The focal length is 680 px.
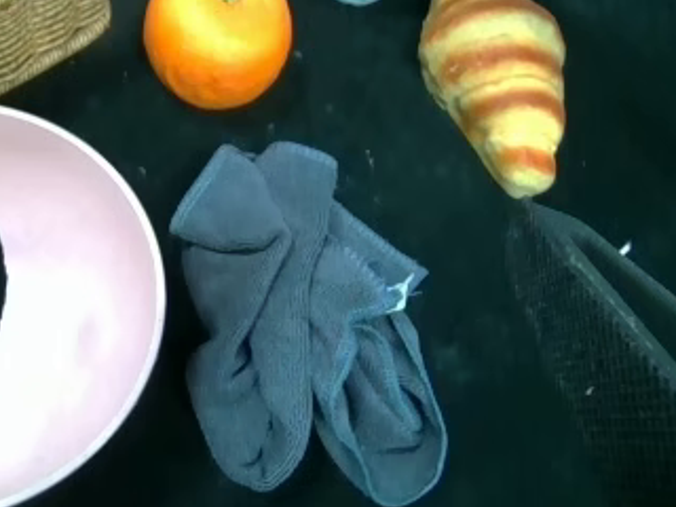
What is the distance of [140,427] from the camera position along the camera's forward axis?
0.27 metres

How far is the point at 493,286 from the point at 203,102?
17.2 cm

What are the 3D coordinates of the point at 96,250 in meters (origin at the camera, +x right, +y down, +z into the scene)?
(-0.097, -0.001, 0.262)

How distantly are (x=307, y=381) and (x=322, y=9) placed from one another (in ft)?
0.78

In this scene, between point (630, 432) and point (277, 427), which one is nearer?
point (630, 432)

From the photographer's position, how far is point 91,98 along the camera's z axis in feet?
1.07

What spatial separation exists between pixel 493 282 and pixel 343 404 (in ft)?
0.42

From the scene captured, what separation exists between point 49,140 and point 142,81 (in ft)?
0.36

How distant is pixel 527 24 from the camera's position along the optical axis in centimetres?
38.7

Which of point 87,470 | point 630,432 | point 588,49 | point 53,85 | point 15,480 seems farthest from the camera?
point 588,49

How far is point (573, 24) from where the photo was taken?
47.1 centimetres

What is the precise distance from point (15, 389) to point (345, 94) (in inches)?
9.11

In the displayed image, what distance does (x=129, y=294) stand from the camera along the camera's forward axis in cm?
24.9

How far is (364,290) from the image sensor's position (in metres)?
0.28

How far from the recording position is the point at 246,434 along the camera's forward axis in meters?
0.27

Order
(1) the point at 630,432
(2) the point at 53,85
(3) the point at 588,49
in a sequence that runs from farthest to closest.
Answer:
(3) the point at 588,49 → (2) the point at 53,85 → (1) the point at 630,432

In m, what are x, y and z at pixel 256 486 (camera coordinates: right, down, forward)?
(-0.032, 0.092, 0.266)

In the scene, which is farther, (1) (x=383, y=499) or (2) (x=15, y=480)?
(1) (x=383, y=499)

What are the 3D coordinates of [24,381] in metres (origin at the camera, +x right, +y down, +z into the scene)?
(-0.126, 0.052, 0.256)

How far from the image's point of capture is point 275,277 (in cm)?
27.0

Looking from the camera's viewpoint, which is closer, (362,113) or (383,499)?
(383,499)

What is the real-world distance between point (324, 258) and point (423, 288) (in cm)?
8.2

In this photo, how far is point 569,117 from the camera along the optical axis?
1.426 ft
